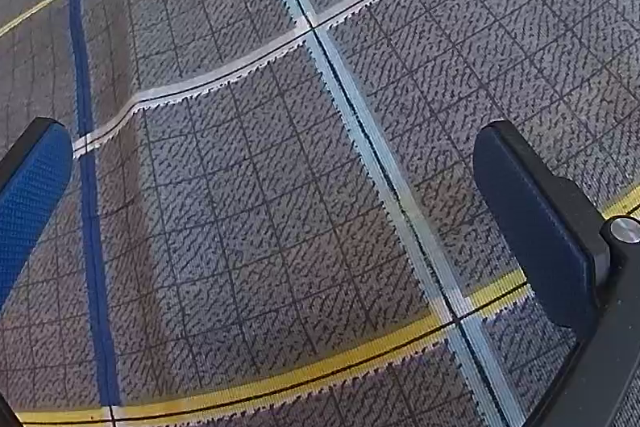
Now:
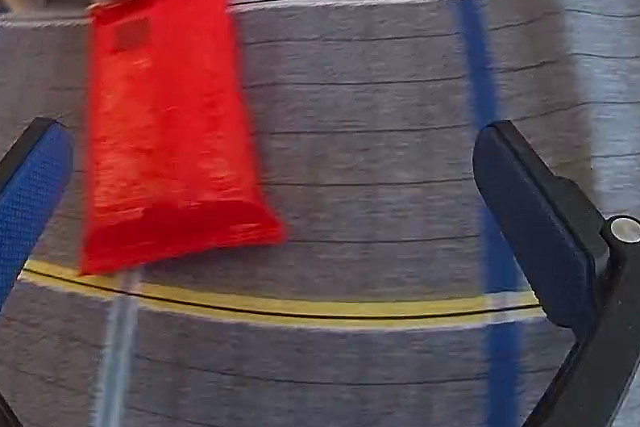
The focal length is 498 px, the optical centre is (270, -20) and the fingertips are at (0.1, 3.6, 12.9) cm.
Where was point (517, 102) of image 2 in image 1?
[111, 244]
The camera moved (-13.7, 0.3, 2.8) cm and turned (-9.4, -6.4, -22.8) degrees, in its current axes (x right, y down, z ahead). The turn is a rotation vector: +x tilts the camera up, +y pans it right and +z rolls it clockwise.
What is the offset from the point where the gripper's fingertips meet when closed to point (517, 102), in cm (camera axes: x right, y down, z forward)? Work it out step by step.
Same point in image 1: (111, 244)
Lens distortion: too large to triangulate
Depth by eye ≈ 13.5 cm
Right of the camera ≈ 7.5 cm
Down from the camera ≈ 3.7 cm
From the fingertips = (right, down, depth) - fingertips = (7.5, 3.7, 13.5) - (0.1, 3.6, 12.9) = (7.4, 0.1, 0.6) cm
Between the fingers? no
